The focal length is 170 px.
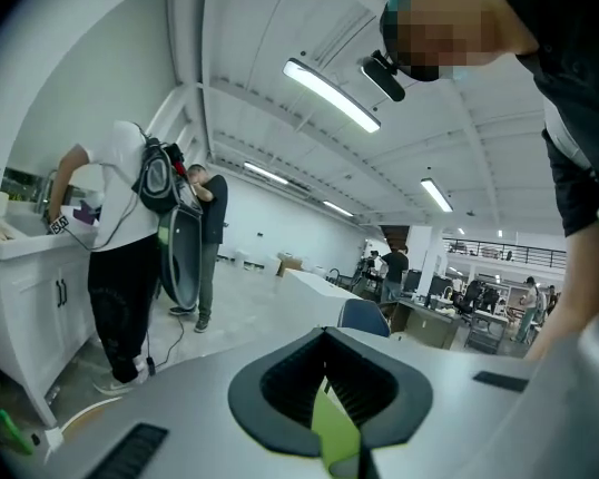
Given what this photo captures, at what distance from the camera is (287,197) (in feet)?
16.369

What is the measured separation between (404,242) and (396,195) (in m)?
1.620

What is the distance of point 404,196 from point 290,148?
279.0cm

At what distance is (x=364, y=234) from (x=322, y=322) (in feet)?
12.197

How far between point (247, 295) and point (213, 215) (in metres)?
1.762

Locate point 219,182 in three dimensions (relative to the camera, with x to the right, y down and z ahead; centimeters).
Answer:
(-75.1, -53.5, 149.1)

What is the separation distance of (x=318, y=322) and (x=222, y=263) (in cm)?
360.7

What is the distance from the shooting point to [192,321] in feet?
4.894

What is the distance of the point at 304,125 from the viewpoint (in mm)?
2343

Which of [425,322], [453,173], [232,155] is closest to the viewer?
[425,322]

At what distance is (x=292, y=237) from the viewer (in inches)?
203.00

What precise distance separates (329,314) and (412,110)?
2650 mm

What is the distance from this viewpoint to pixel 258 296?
2.857 metres

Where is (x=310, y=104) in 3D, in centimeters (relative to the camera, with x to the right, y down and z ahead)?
(9.7, -185.7, 195.9)

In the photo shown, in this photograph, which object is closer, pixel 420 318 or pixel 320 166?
pixel 420 318

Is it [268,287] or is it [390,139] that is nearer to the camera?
[390,139]

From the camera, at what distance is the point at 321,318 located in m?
1.914

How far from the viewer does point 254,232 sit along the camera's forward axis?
16.433 feet

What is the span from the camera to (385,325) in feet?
3.246

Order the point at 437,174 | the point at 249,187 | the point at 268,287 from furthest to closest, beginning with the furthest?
the point at 249,187, the point at 268,287, the point at 437,174

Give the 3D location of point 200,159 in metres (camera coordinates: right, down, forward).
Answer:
(-2.502, -1.989, 3.788)

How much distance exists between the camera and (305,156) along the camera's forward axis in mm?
3418

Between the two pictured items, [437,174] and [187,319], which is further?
[437,174]
